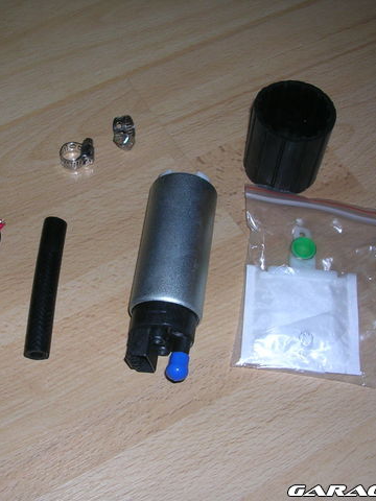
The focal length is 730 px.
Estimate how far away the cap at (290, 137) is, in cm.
44.0
